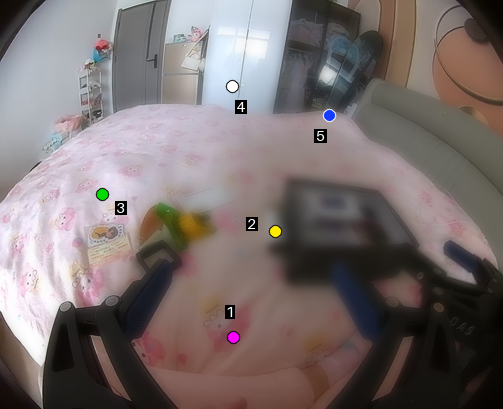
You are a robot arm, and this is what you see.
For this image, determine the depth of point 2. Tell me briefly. 40.8 centimeters.
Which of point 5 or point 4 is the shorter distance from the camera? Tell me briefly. Should be point 5.
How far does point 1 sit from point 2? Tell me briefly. Looks like 23.3 centimeters.
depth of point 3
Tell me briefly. It's 42.2 centimeters away.
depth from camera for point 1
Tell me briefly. 24.8 centimeters.
